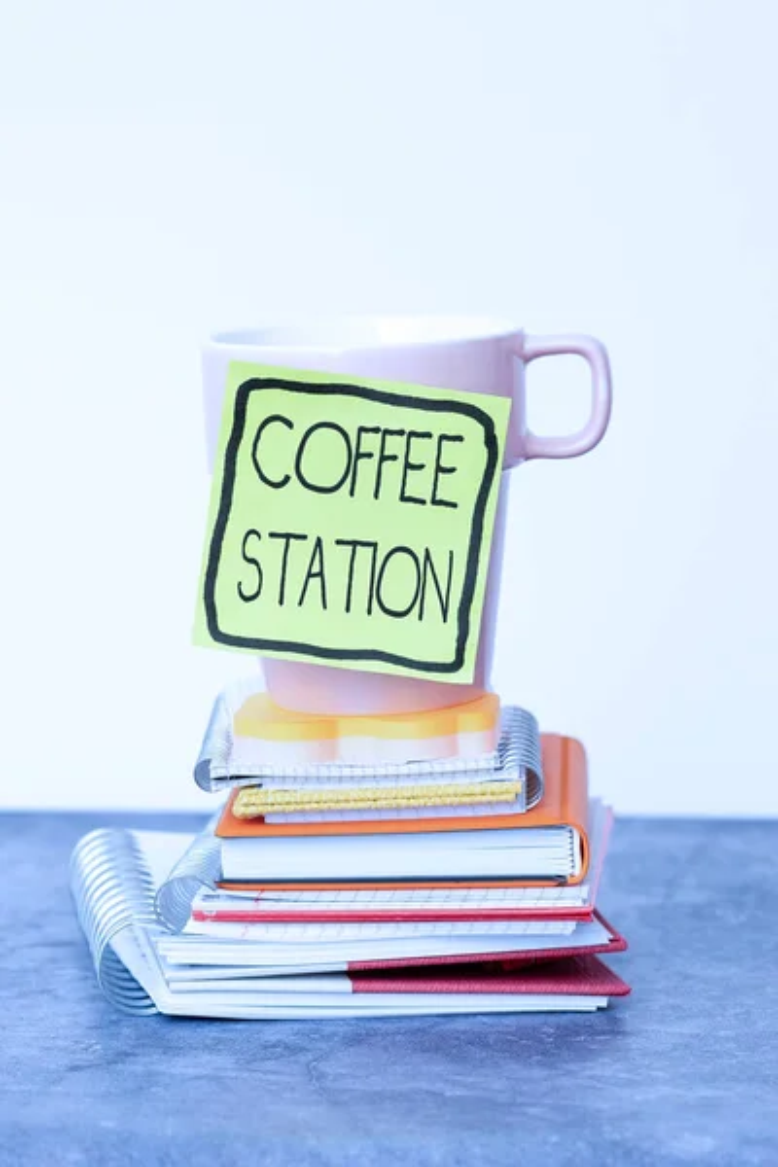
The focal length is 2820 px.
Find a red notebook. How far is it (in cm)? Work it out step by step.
Location: (391, 915)
Opposite edges: (193, 919), (598, 887)
Size in the image = √((598 − 193)² + (919 − 887)²) = 406 px
Actual size ≈ 10.7 cm
Distance from the camera = focal length × actual size / size in the image = 2820 × 10.7 / 406 = 74.3 cm
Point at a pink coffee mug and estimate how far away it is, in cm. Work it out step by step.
Location: (413, 364)
Opposite edges: (366, 710), (432, 318)
Size in the image = √((432 − 366)² + (710 − 318)²) = 398 px
Actual size ≈ 10.6 cm
Distance from the camera = focal length × actual size / size in the image = 2820 × 10.6 / 398 = 75.1 cm
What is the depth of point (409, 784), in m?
0.75
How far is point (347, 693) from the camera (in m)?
0.75
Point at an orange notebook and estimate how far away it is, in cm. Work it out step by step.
Location: (543, 815)
Opposite edges: (220, 835), (586, 800)
Size in the image = √((586 − 220)² + (835 − 800)²) = 368 px
Actual size ≈ 10.1 cm
Distance from the camera = focal length × actual size / size in the image = 2820 × 10.1 / 368 = 77.4 cm
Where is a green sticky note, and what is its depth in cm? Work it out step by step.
Location: (351, 522)
Opposite edges: (347, 382), (354, 666)
Size in the image = √((354 − 347)² + (666 − 382)²) = 284 px
Actual size ≈ 7.5 cm
Distance from the camera = focal length × actual size / size in the image = 2820 × 7.5 / 284 = 74.5 cm
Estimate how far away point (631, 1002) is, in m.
0.77
